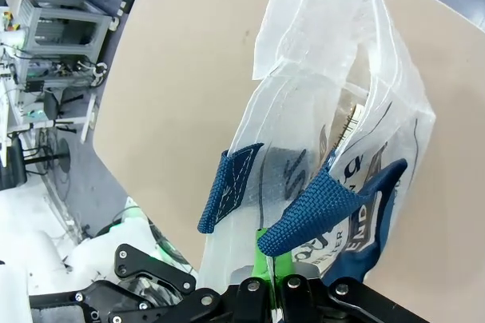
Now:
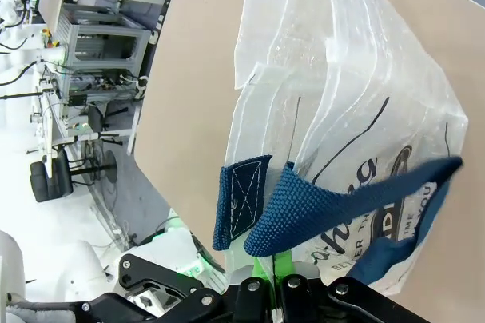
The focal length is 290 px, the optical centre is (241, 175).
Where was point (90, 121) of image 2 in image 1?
[46, 108]
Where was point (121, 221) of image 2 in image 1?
[74, 212]
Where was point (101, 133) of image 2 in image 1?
[55, 121]
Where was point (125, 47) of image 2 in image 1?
[84, 33]
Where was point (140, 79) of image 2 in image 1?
[97, 66]
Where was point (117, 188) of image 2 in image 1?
[70, 177]
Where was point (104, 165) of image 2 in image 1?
[57, 153]
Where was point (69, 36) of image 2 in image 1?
[31, 19]
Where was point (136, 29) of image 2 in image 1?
[97, 14]
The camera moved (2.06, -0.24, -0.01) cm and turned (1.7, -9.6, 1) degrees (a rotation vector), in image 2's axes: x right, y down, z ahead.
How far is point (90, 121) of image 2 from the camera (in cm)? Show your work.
Match in image 1: (46, 108)
Lens distortion: too large to triangulate
Estimated depth ≈ 253.8 cm
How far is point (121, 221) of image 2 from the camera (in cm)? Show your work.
Match in image 1: (74, 212)
Lens distortion: too large to triangulate
Estimated depth ≈ 312.3 cm
